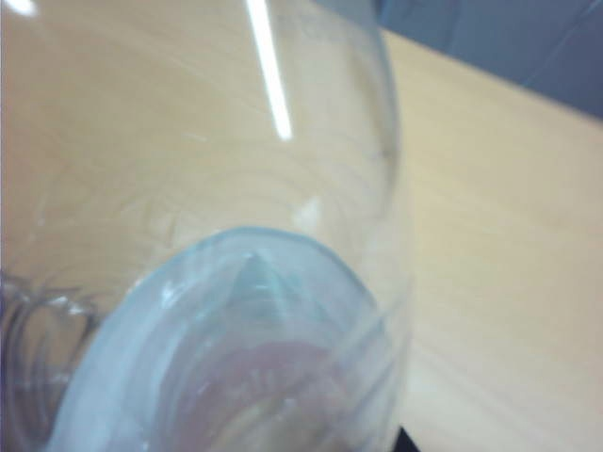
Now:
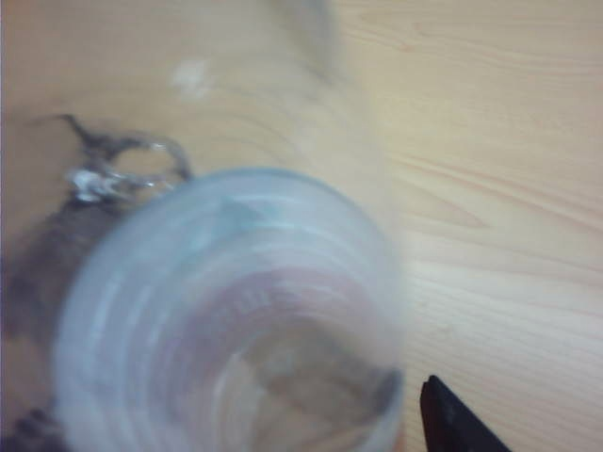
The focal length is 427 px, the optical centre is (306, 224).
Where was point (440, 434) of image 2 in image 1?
on the gripper
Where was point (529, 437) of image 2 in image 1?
out of view
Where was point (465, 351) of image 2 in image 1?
out of view
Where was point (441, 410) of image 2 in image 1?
on the gripper
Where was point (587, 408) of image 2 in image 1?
out of view
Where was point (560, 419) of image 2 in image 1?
out of view
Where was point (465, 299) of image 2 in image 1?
out of view
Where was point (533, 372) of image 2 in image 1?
out of view
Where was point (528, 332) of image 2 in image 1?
out of view
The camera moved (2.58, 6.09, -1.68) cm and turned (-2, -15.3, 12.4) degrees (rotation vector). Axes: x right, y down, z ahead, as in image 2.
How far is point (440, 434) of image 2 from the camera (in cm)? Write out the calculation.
Same point in image 1: it moves with the camera, so can't triangulate
Estimated depth ≈ 8.7 cm
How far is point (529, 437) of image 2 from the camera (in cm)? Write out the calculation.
Same point in image 1: out of view, so can't triangulate
Estimated depth ≈ 16.4 cm
